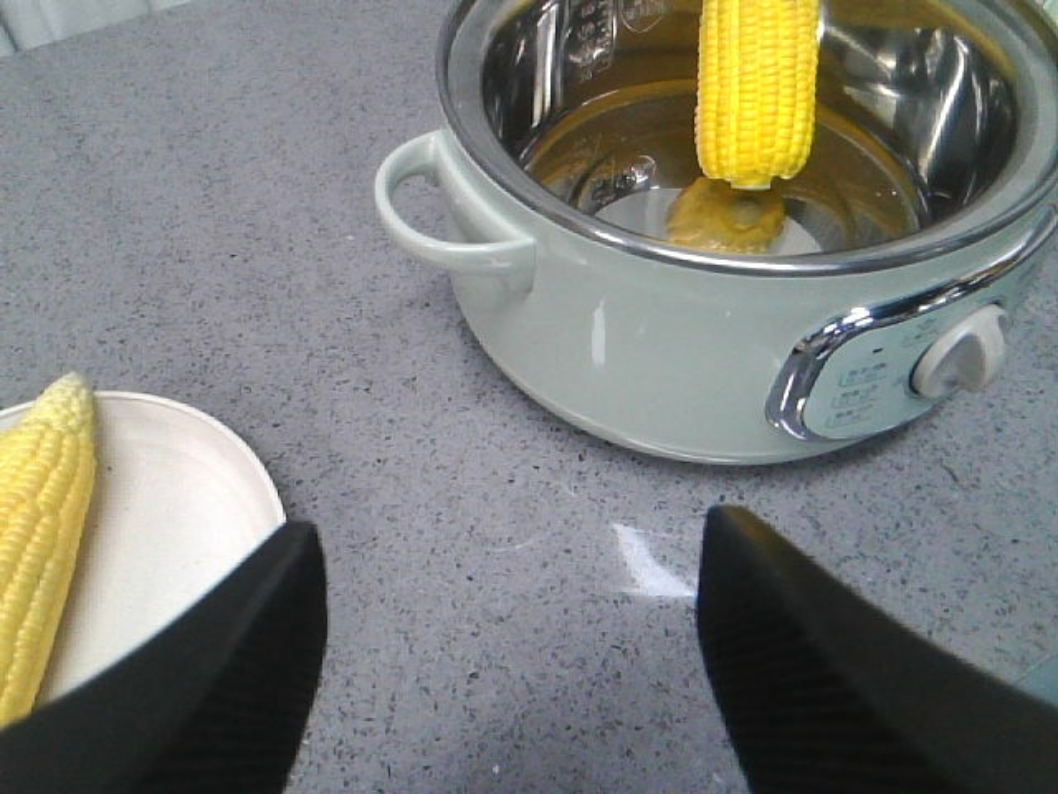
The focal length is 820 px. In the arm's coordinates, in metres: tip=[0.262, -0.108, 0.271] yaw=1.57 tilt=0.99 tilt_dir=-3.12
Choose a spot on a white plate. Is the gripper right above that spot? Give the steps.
White plate: pixel (185, 500)
Where the gripper would land: (522, 790)
Error right in the image ≈ -0.140 m
Error up in the image ≈ 0.110 m
Image right, in the arm's axes = (cos(yaw), sin(yaw)) = (cos(1.57), sin(1.57)) = (0.001, 1.000)
Image up, in the arm's axes = (-sin(yaw), cos(yaw)) = (-1.000, 0.001)
Move = error right * image right + error up * image up = -0.140 * (0.001, 1.000) + 0.110 * (-1.000, 0.001) = (-0.110, -0.140) m
Target = tip + move = (0.262, -0.108) + (-0.110, -0.140) = (0.152, -0.248) m
Length of the move = sqrt((-0.110)^2 + (-0.140)^2) = 0.178 m
Lined up (within 0.02 m)? 0.178 >= 0.02, so no
